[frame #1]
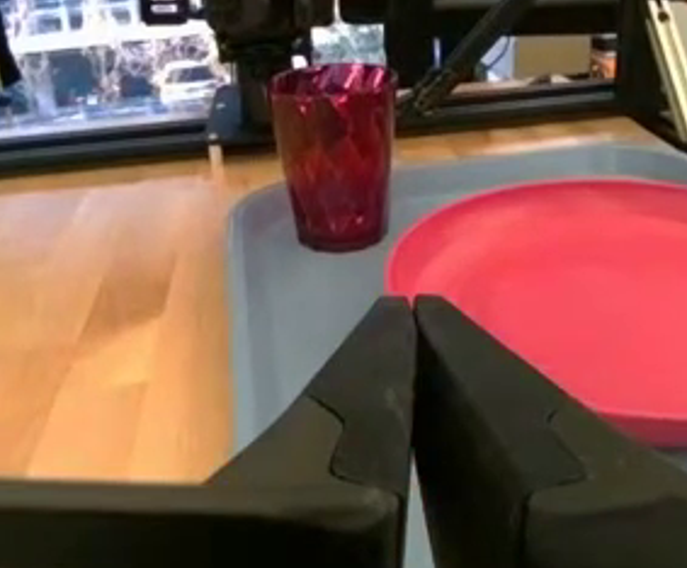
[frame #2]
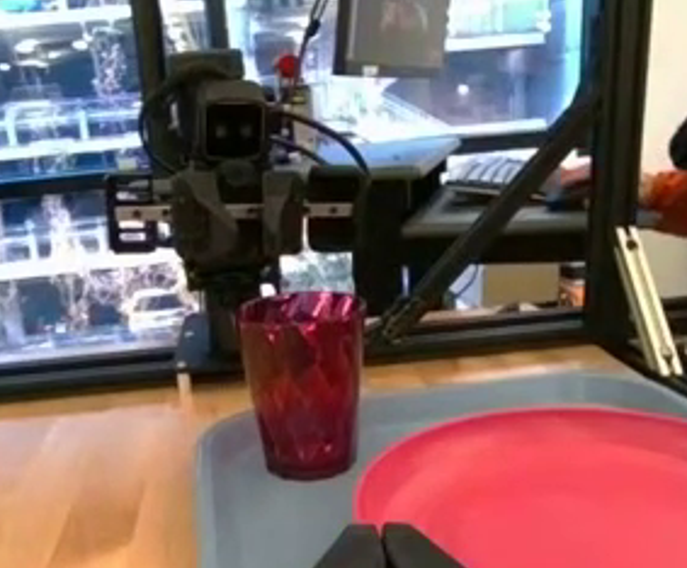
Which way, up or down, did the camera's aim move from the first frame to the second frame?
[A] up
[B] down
A
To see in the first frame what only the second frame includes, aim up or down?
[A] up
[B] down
A
